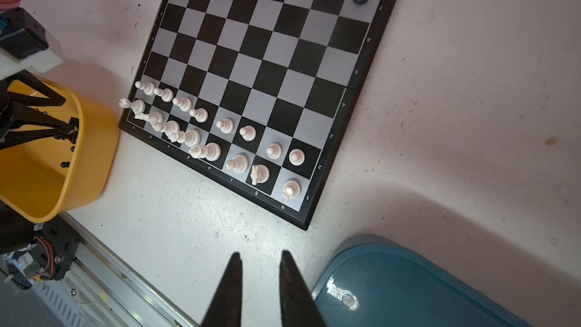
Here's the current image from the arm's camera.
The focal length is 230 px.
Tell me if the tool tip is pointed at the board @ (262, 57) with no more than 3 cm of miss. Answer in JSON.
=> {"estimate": false}
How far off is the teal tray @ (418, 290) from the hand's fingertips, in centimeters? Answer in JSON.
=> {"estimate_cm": 15}
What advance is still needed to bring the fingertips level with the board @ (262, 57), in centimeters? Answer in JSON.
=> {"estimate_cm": 21}
